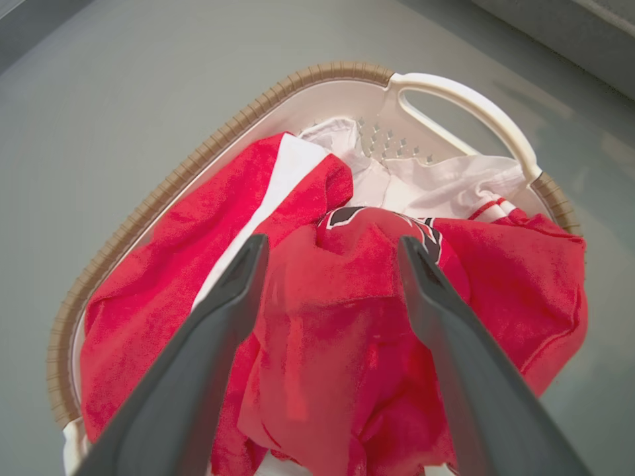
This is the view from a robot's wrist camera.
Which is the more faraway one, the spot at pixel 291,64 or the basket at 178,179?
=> the spot at pixel 291,64
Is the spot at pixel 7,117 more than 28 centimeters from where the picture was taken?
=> yes
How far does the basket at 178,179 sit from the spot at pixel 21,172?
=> 28.7 centimeters
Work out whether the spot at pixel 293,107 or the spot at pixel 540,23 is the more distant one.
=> the spot at pixel 540,23
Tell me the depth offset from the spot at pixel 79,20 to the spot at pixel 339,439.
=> -27.7 centimeters
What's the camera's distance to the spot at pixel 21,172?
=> 36.1 centimeters
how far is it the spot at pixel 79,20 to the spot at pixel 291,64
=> 29.7 centimeters
